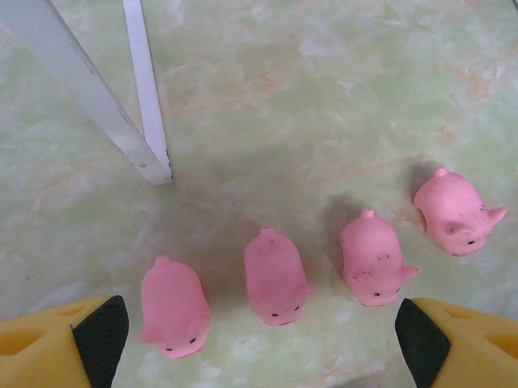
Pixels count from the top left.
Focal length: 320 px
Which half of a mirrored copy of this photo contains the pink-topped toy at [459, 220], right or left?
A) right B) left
B)
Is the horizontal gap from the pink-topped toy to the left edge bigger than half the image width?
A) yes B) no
A)
